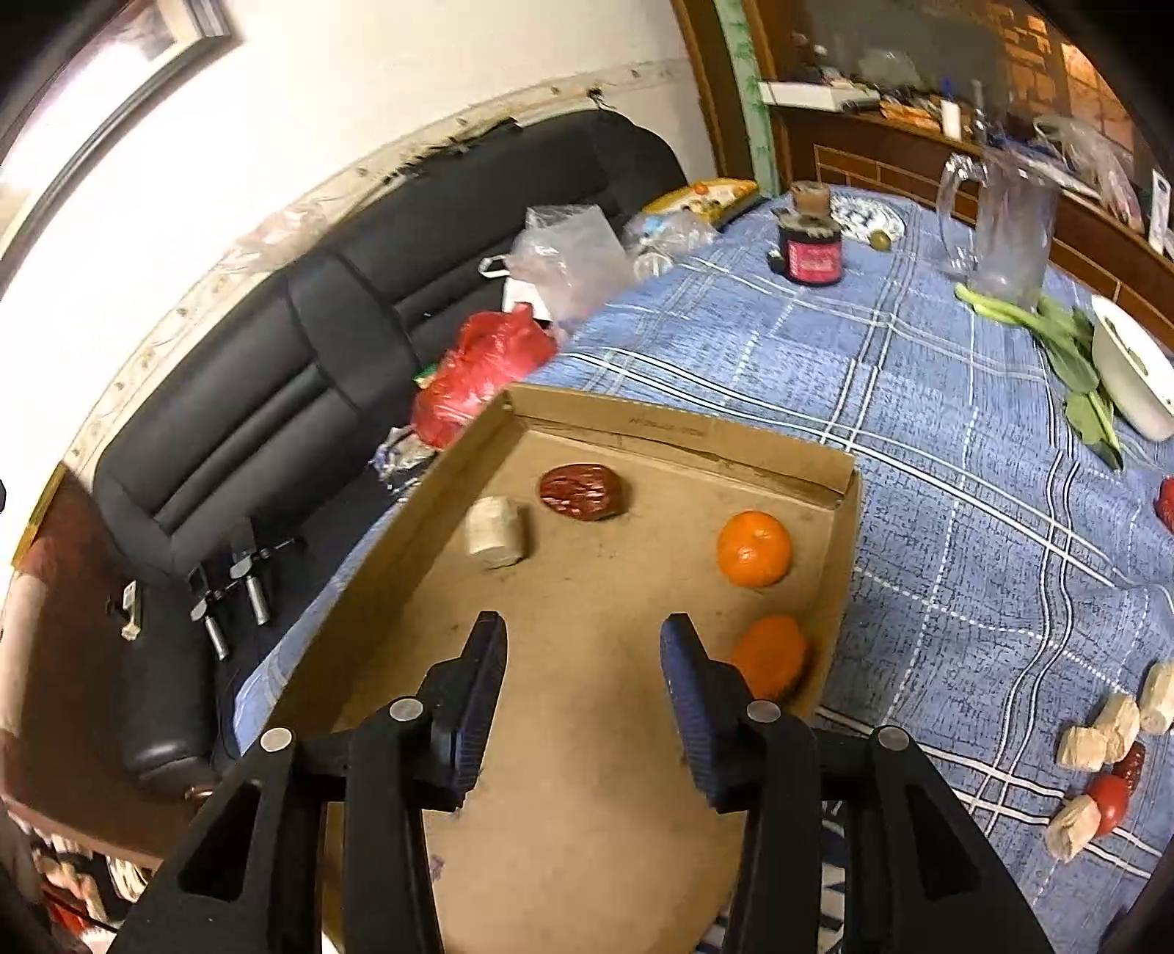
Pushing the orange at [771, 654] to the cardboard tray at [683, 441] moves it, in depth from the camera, farther
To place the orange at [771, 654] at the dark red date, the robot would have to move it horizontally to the left in the image.
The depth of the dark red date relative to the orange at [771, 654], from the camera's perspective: farther.
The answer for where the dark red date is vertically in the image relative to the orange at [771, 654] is up.
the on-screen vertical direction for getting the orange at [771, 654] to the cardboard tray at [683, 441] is up
